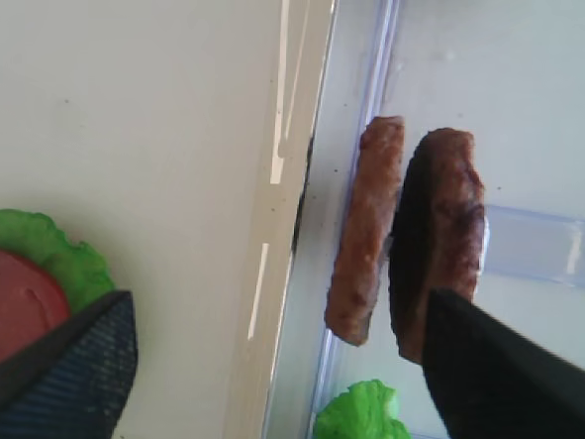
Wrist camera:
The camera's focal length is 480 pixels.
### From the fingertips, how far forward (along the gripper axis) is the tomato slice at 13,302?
10.1 centimetres forward.

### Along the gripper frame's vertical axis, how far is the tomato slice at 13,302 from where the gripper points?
Move 5.5 centimetres down.

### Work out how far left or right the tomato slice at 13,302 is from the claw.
My estimate is 12.8 centimetres to the left.

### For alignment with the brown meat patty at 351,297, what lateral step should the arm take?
Approximately 2.4 centimetres to the right.

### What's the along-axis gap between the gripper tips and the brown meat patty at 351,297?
About 3.3 centimetres.

